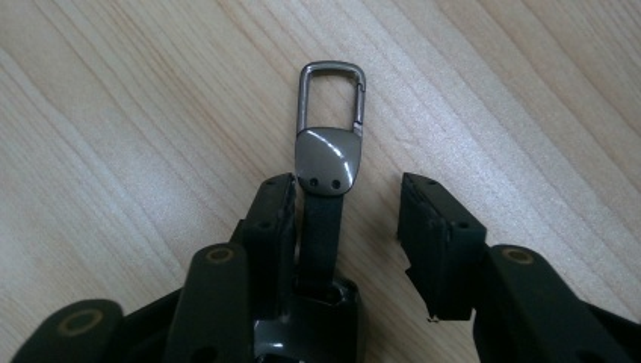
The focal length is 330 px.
The maximum extent of the grey metal snap clasp seen at <328, 145> is roughly 4.2 centimeters.
The grey metal snap clasp seen at <328, 145> is approximately 2.1 centimeters in width.
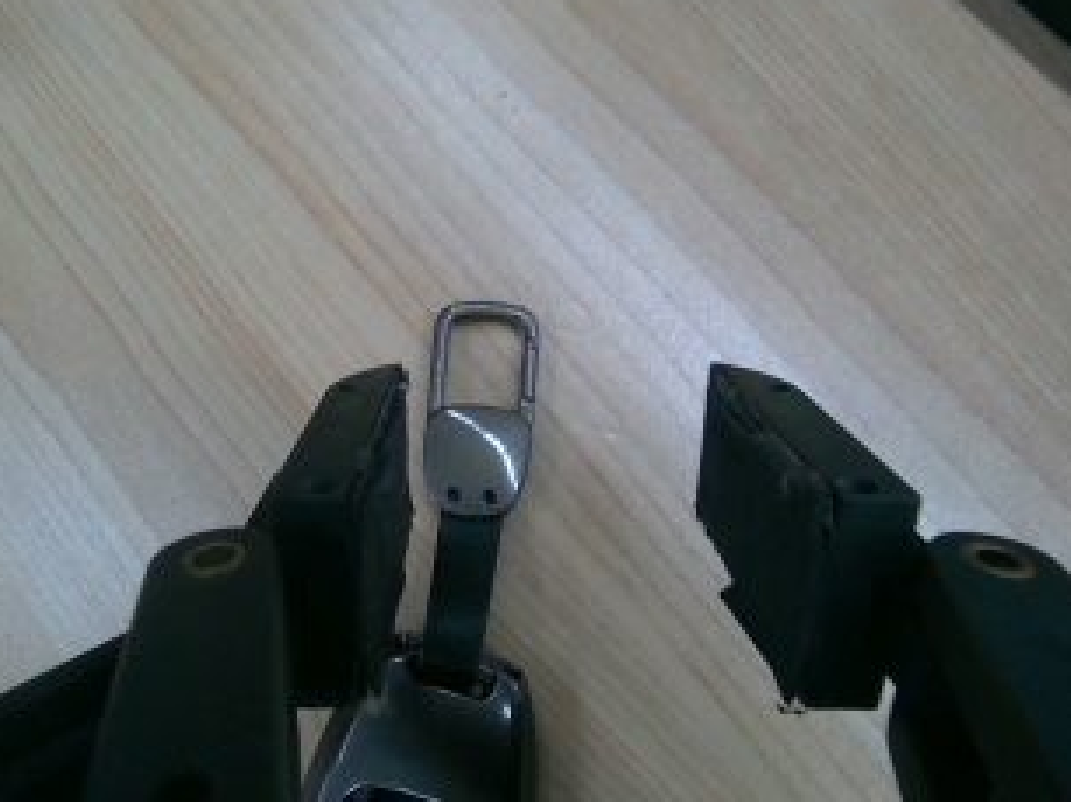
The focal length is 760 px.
The maximum extent of the short black strap seen at <463, 565> is roughly 2.9 centimeters.
The short black strap seen at <463, 565> is approximately 1.0 centimeters in width.
